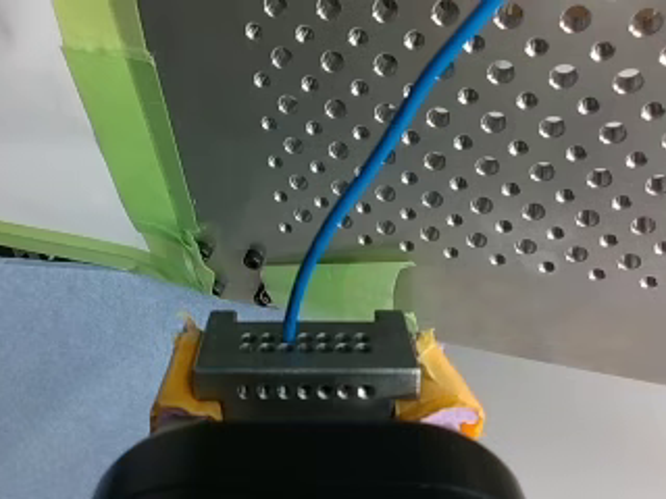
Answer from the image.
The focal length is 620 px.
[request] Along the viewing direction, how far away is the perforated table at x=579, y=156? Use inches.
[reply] 9.6
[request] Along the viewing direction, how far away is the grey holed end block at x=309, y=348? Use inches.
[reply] 4.6
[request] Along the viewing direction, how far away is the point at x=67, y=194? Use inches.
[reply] 13.7
